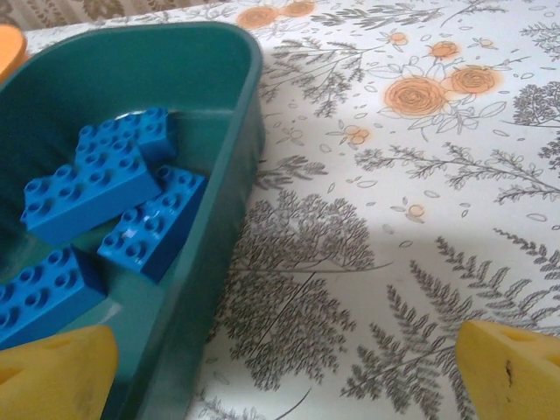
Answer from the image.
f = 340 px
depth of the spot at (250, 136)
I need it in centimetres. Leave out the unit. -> 17.7
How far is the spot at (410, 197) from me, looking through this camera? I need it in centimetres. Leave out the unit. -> 19.3
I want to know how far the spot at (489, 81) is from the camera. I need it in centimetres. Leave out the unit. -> 22.9
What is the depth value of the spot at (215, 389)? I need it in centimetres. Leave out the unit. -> 15.6
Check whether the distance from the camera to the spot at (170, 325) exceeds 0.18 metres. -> no
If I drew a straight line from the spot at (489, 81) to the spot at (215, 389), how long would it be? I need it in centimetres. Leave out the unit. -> 25.2
